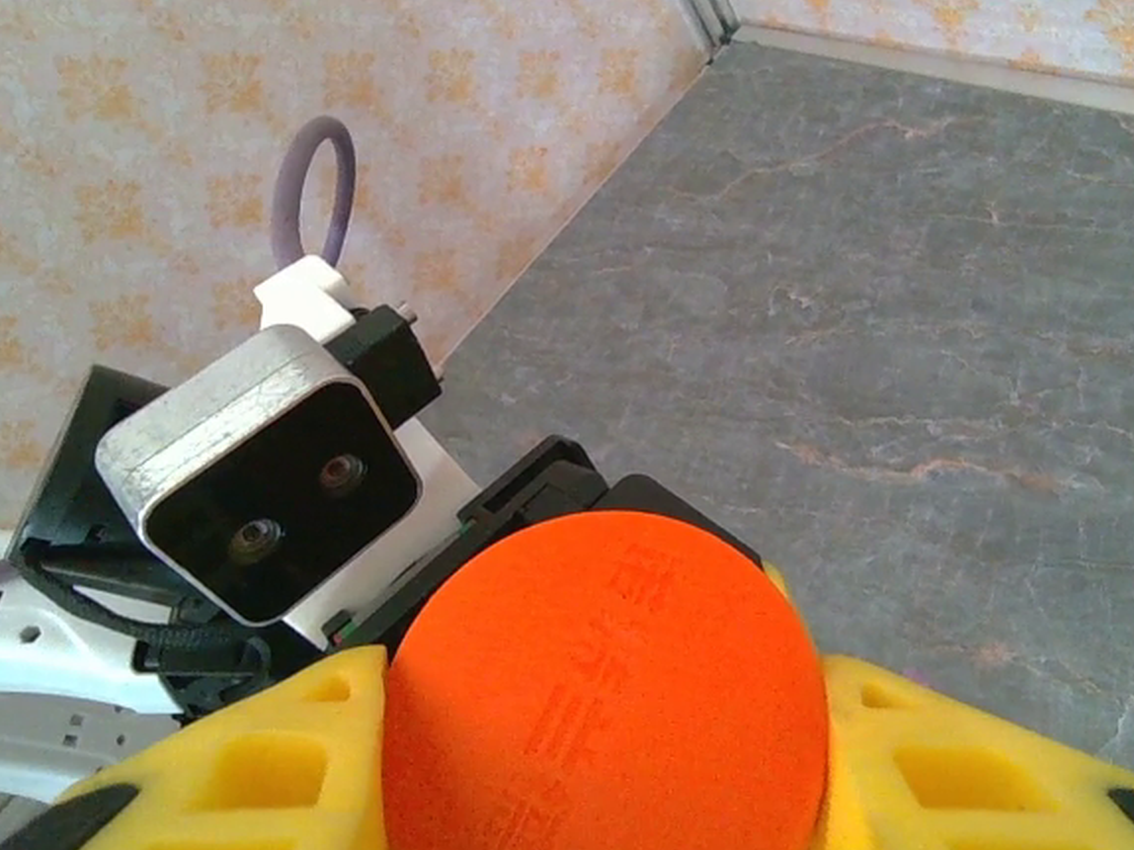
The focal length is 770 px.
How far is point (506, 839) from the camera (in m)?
0.070
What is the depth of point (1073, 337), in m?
0.455
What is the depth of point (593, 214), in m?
0.760
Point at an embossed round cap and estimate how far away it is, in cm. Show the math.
Location: (607, 722)
Endpoints: (388, 701), (824, 701)
Apparent size = 824 - 388 = 436 px
Real size ~ 4.4 cm
Distance from the camera = focal length * real size / apparent size = 770 * 4.4 / 436 = 7.8 cm
